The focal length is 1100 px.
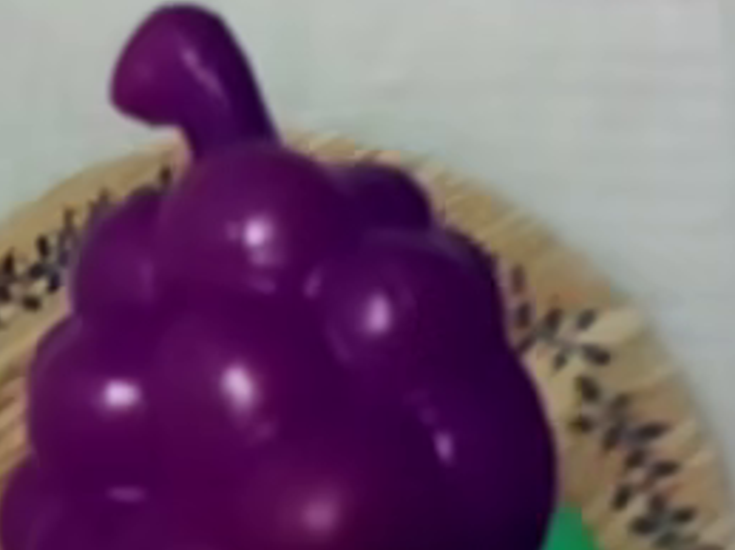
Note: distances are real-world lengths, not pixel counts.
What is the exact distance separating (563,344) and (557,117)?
7.5cm

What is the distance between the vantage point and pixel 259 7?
381mm

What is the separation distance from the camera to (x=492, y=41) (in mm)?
361

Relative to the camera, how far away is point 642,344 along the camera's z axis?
321 millimetres

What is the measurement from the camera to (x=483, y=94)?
358 mm

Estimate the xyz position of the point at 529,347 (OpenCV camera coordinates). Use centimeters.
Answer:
(4.9, 2.1, 33.0)

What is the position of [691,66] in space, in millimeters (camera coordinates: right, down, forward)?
(107, -69, 345)

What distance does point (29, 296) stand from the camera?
366mm

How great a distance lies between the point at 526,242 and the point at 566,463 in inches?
2.66

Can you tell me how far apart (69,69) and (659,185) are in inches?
8.44

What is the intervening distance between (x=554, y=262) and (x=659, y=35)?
0.09 metres

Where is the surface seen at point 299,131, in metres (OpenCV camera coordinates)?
(-0.022, -0.048, 0.366)

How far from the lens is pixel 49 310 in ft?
1.20

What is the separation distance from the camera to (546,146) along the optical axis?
35.0 cm

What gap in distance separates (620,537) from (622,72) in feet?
0.48

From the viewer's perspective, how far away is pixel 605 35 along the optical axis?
0.35 metres

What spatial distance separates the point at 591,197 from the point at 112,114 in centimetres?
17.0

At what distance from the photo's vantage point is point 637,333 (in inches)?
12.68
